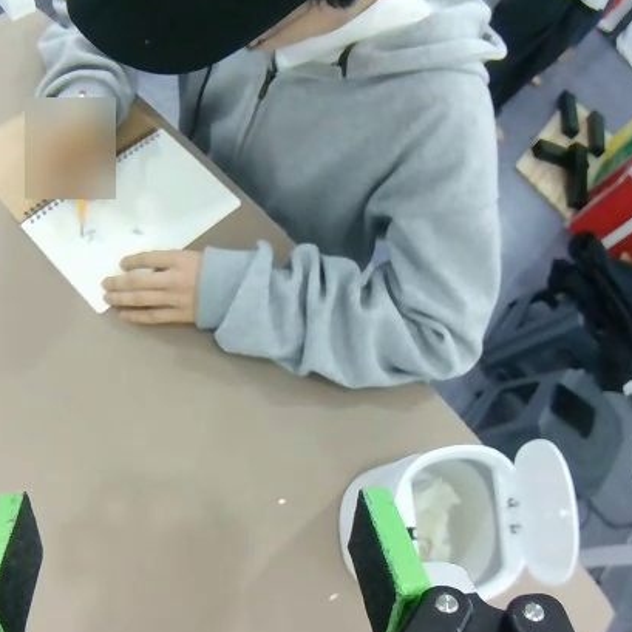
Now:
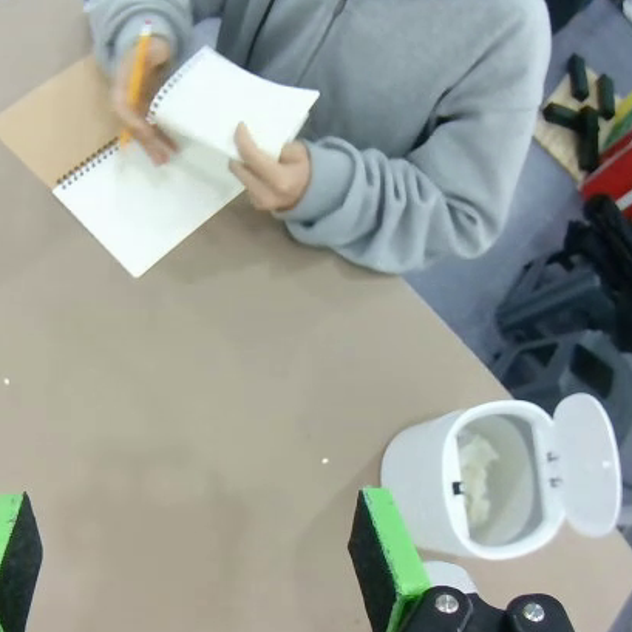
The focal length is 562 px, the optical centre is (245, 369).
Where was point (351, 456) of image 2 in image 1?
[309, 498]
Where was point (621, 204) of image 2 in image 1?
[608, 242]
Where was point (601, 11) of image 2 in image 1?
[594, 47]
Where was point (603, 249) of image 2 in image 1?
[588, 288]
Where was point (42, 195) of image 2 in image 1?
[11, 228]
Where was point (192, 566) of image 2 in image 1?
[144, 602]
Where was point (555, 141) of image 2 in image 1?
[544, 178]
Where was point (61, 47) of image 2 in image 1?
[38, 77]
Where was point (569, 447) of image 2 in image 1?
[529, 494]
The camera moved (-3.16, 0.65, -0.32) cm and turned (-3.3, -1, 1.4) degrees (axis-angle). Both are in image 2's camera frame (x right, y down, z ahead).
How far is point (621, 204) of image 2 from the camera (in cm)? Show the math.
In image 1: (608, 242)
Lens distortion: too large to triangulate
Depth by eye ≈ 159.0 cm
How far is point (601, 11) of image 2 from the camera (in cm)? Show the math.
In image 1: (594, 47)
Lens distortion: too large to triangulate
Depth by eye ≈ 230.2 cm
